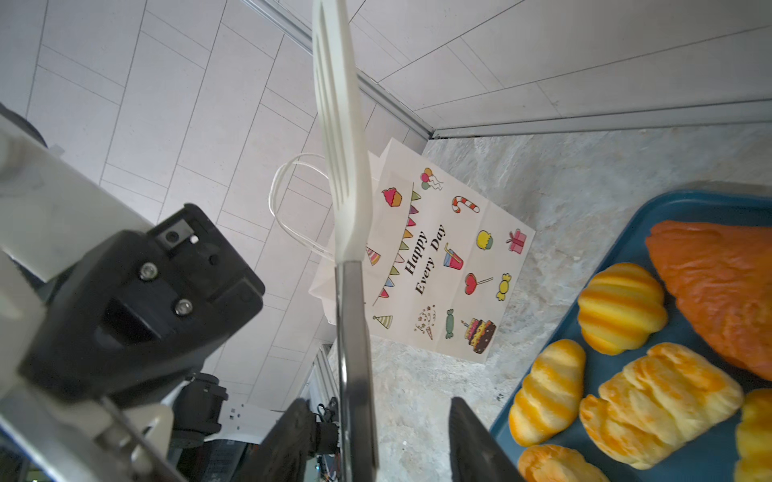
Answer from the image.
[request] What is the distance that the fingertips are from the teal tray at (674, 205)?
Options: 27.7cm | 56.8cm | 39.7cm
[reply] 39.7cm
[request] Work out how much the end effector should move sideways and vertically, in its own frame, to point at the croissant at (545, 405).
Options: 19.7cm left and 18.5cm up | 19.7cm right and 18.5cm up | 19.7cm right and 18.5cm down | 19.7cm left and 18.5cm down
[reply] 19.7cm right and 18.5cm down
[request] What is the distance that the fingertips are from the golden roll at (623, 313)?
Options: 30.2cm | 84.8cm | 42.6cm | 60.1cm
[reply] 30.2cm
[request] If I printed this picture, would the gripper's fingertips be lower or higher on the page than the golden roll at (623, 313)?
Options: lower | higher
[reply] lower
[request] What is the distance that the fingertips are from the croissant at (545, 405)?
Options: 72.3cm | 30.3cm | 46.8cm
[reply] 30.3cm
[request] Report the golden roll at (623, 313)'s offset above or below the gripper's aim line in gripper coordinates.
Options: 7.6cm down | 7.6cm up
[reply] 7.6cm down
